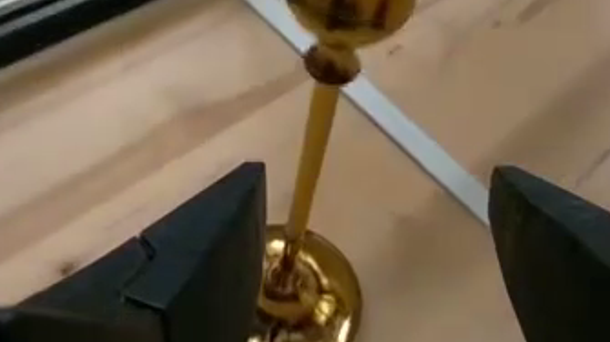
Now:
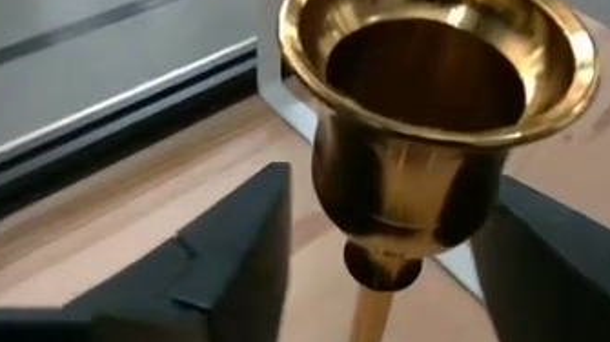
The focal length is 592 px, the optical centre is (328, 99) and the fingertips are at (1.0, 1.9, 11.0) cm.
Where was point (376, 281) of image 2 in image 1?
[326, 75]
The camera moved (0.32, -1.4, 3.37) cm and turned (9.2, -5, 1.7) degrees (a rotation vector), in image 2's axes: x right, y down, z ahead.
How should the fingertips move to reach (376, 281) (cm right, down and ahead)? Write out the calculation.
Match in image 1: (326, 75)
Lens distortion: small
Without the rotation = (326, 75) rotated by (-9.2, 5, -1.7) degrees = (379, 170)
Parallax in y = 170 - 281 = -111 px
Pixels from centre = 170 - 99 = 71 px
Depth = (focal length * move down - pixels from centre * move ahead) / parallax = (592 * (-1.4) - 71 * 3.37) / (-111) = (-828.8 - 239.27) / (-111) = -1068.07 / (-111) = 9.6 cm
Right of the camera = (x - centre x) * depth / focal length = (376 - 328) * 9.6 / 592 = 0.8 cm
Down from the camera = (y - centre y) * depth / focal length = (281 - 99) * 9.6 / 592 = 3.0 cm
From the fingertips = (right, down, depth) - fingertips = (0.8, 3.0, 9.6) - (1.0, 1.9, 11.0) = (-0.2, 1.1, -1.4) cm
If I closed now, would that point be between the fingertips? yes
